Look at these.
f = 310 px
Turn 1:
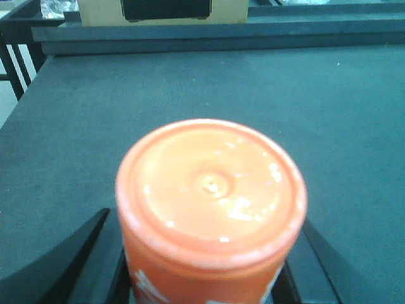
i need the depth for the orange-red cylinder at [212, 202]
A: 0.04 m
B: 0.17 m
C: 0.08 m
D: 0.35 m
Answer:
C
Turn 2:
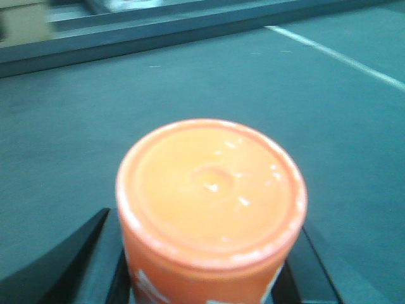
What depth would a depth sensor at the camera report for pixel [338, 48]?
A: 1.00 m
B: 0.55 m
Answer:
A
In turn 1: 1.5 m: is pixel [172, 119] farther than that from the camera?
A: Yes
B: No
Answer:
B
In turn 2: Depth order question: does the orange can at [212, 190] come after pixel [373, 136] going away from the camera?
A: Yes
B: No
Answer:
B
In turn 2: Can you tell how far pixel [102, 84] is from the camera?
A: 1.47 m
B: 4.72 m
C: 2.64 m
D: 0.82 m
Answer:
D
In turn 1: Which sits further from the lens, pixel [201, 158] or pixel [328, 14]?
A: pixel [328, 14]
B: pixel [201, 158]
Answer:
A
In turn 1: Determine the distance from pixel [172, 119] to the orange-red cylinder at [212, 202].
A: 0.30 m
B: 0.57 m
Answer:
B
